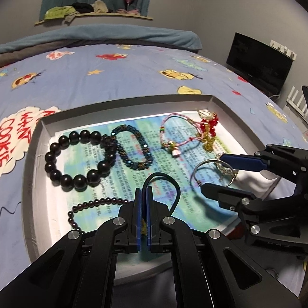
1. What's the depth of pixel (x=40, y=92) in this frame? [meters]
Roughly 0.236 m from the viewpoint.
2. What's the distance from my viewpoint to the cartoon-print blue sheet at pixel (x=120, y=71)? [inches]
14.1 in from the camera.
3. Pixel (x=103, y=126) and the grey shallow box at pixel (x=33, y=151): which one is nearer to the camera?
The grey shallow box at pixel (x=33, y=151).
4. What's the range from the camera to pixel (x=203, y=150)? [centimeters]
Roughly 19.8 cm from the viewpoint.
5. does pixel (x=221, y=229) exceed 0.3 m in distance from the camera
no
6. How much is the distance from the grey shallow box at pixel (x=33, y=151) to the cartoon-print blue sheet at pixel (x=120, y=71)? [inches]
Looks like 13.2 in.
